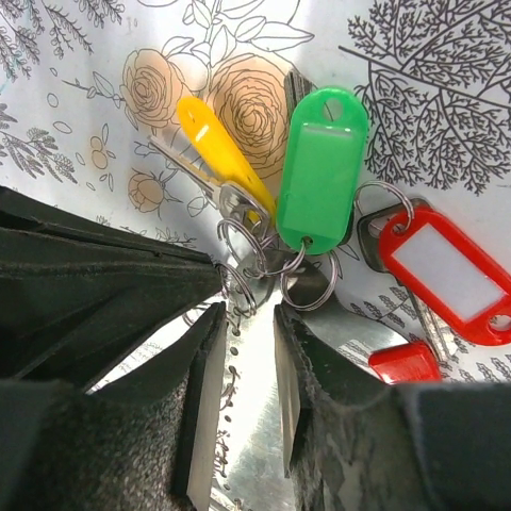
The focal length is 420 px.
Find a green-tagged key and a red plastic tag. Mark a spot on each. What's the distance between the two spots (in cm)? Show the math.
Green-tagged key: at (326, 148), depth ≈ 11.8 cm
Red plastic tag: at (432, 258), depth ≈ 11.8 cm
Difference in the image plane ≈ 4.4 cm
Depth difference = 11.8 − 11.8 = 0.0 cm
Distance = √(difference in the image plane² + depth difference²) = √(4.4² + 0.0²) = 4.4 cm
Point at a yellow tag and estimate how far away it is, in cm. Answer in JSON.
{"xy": [202, 128], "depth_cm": 12.8}
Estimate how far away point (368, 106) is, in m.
0.115
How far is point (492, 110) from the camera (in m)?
0.101
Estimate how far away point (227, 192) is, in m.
0.139
